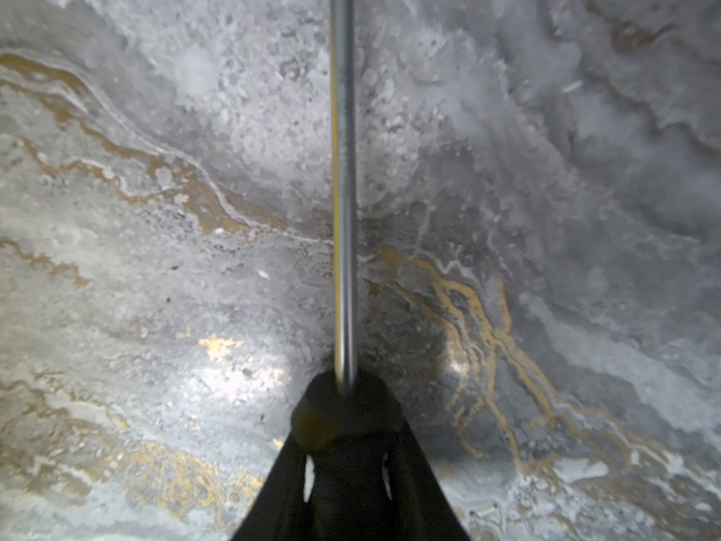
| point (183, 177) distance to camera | 8.5 centimeters |
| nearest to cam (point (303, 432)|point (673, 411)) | Point (303, 432) |
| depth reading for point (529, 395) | 9.6 centimeters |
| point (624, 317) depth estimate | 9.0 centimeters |
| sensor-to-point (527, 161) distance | 8.2 centimeters |
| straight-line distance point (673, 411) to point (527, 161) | 8.5 centimeters |
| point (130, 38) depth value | 7.8 centimeters |
